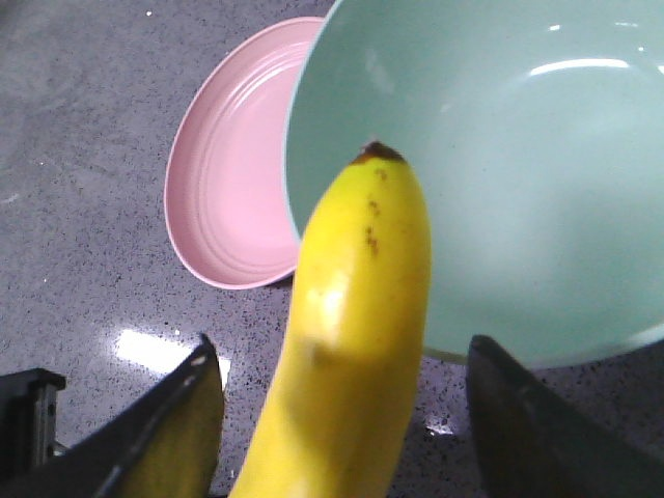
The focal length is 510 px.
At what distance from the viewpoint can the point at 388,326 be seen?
12.1cm

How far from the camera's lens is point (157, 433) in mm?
82

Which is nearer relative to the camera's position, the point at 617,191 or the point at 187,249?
the point at 617,191

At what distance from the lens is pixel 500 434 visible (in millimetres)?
94

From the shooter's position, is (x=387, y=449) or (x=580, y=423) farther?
(x=387, y=449)

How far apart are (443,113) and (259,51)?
0.18 m

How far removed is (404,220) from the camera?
0.13 meters

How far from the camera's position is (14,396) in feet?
0.60

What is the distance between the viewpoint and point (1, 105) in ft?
2.60

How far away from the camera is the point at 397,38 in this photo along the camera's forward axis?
0.865 ft

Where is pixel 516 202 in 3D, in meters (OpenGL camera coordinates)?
(0.093, 0.018, -0.262)

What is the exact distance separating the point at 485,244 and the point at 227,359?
0.20 meters

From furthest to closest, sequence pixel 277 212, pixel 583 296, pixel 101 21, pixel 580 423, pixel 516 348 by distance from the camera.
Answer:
pixel 101 21
pixel 277 212
pixel 583 296
pixel 516 348
pixel 580 423

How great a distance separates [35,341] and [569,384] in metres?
0.51

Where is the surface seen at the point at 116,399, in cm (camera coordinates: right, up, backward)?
(-18.1, -13.3, -42.2)

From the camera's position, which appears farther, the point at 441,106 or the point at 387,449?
the point at 441,106

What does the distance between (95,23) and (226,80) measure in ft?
1.22

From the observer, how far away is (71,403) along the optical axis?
45.9cm

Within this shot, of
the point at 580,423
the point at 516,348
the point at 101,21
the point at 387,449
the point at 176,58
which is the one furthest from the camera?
the point at 101,21

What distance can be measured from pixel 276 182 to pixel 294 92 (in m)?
0.13

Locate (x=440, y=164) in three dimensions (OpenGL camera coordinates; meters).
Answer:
(0.058, 0.041, -0.282)

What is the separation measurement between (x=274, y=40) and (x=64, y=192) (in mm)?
341

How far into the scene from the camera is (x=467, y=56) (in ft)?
0.89
